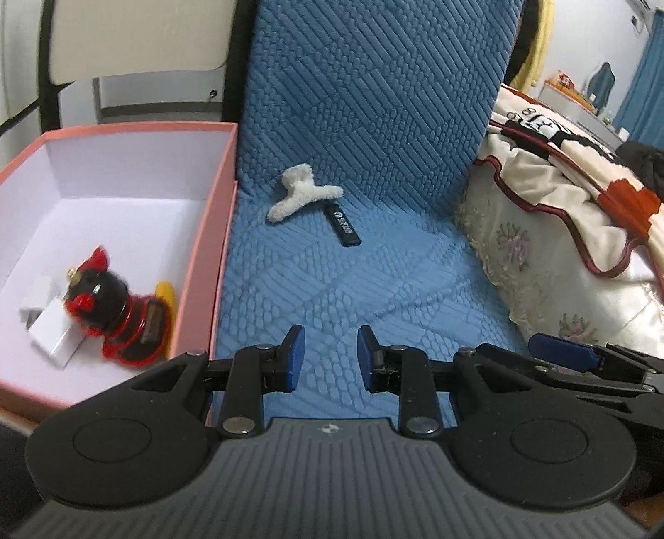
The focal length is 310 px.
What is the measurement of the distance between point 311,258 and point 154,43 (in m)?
0.345

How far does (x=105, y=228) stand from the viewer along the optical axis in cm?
33.0

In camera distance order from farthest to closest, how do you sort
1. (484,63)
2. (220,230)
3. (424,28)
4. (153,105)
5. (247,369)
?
1. (153,105)
2. (484,63)
3. (424,28)
4. (220,230)
5. (247,369)

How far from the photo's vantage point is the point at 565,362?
0.540 feet

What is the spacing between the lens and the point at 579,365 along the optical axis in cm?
15.4

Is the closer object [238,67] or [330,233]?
[238,67]

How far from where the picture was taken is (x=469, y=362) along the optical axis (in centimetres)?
9.1

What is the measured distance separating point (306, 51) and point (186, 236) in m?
0.268

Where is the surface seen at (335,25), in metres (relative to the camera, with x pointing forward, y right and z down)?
(0.294, 0.004, -0.284)

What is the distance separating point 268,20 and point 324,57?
8.5cm

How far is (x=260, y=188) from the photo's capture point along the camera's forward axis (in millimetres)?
422

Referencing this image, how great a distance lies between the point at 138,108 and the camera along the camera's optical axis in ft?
4.451

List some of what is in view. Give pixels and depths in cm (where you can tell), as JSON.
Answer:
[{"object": "red-and-black doll", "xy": [111, 304], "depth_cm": 19.0}, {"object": "pink box", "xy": [216, 231]}, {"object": "black stick", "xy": [344, 226], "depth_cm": 41.7}, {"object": "fuzzy white hair clip", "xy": [299, 193], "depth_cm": 40.0}, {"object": "blue cushion", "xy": [340, 290], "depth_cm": 34.6}]

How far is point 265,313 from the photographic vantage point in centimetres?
30.3

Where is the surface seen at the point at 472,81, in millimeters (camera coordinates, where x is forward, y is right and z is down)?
(358, 199, -259)

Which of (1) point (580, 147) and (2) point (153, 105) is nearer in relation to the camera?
(1) point (580, 147)

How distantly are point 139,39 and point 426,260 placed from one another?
486 mm

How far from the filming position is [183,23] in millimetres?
258
